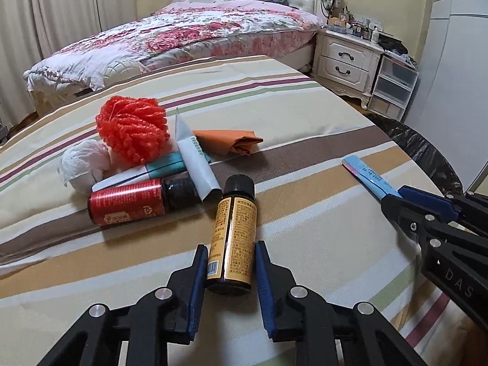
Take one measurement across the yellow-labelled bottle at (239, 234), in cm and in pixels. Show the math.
Physical size ≈ 2.3 cm
Edge pixels: (212, 232), (256, 236)
Size in the image = √((256 − 212)² + (236 − 232)²) = 44 px
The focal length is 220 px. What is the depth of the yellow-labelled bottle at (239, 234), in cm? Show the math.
Depth = focal length × physical size / size in the image = 220 × 2.3 / 44 = 11.5 cm
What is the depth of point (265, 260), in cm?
9.8
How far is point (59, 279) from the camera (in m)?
0.11
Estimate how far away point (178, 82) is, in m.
0.28
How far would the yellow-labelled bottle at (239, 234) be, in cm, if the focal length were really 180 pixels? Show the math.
Depth = focal length × physical size / size in the image = 180 × 2.3 / 44 = 9.4 cm
